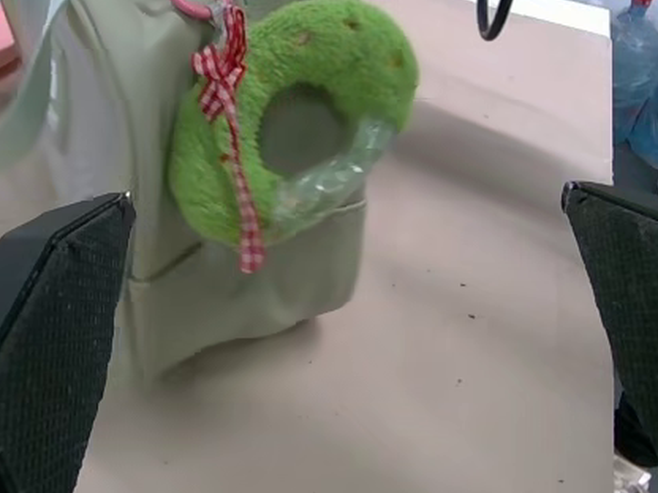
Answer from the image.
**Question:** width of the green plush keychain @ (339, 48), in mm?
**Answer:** 51 mm

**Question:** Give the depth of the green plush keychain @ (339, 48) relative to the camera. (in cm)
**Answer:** 17 cm

